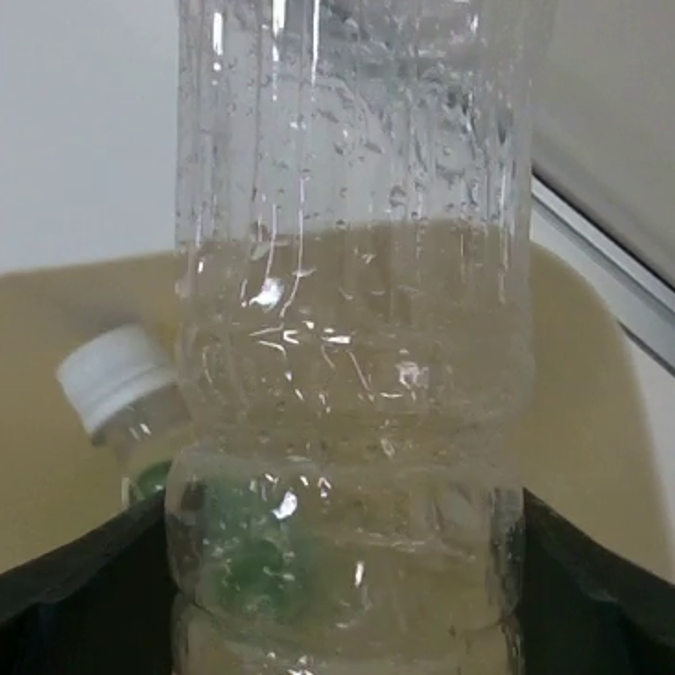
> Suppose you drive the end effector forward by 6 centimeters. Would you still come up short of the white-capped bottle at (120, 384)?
no
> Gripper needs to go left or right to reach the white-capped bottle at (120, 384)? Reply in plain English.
To line up with the white-capped bottle at (120, 384), the gripper must shift left.
